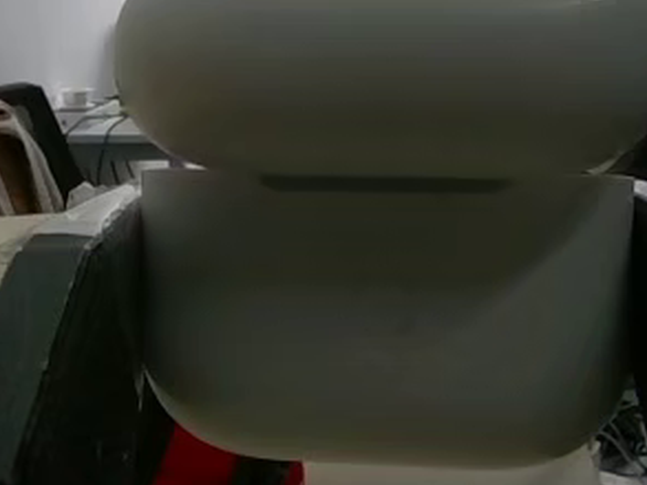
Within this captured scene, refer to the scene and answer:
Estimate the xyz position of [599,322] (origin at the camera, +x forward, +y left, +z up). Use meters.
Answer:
(0.088, -0.027, -0.008)

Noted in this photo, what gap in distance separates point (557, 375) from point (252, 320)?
0.030m

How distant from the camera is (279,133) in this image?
7.8 cm

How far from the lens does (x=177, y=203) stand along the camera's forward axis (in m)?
0.091

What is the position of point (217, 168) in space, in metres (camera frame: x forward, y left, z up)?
(0.086, 0.011, 0.007)

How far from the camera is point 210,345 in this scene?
9.2 centimetres

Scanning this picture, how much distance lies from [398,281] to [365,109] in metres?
0.021

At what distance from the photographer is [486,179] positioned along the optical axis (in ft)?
0.282

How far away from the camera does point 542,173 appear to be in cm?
8.1

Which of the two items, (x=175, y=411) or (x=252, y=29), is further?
(x=175, y=411)

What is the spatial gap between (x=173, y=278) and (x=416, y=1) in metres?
0.039

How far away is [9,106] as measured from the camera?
123.6cm

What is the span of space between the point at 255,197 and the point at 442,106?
23 mm

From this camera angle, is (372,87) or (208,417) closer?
(372,87)

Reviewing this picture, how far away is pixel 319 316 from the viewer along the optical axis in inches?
3.52

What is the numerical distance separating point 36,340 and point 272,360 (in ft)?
0.095

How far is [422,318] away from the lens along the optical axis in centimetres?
8.8

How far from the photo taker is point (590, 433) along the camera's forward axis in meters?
0.091

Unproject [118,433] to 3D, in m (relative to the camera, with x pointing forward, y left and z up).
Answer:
(0.083, 0.020, -0.018)

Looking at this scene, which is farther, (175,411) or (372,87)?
(175,411)
